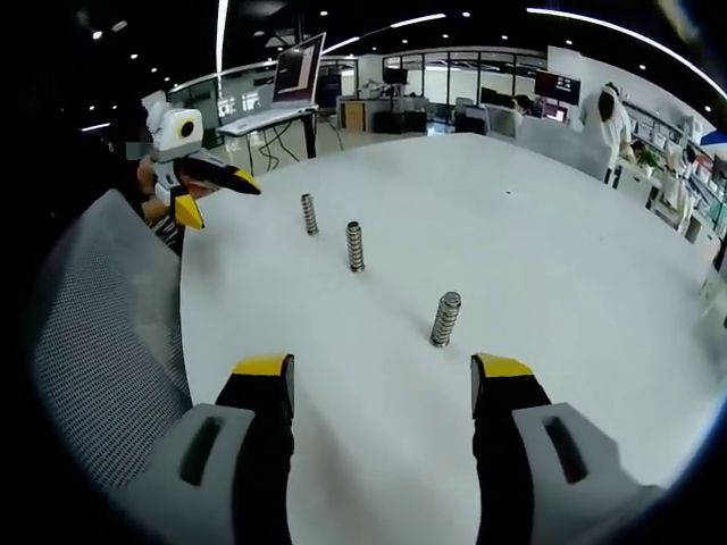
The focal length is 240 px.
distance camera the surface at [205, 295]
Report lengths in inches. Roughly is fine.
It's 10 inches away.
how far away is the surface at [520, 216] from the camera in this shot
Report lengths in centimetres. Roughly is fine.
Approximately 40 centimetres.
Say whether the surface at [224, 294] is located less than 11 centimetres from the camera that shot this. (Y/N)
N
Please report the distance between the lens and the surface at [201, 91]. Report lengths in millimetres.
Roughly 3657 millimetres.
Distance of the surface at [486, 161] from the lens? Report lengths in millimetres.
The depth is 671 millimetres.
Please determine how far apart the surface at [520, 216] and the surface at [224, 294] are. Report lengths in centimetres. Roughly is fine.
I get 52 centimetres.
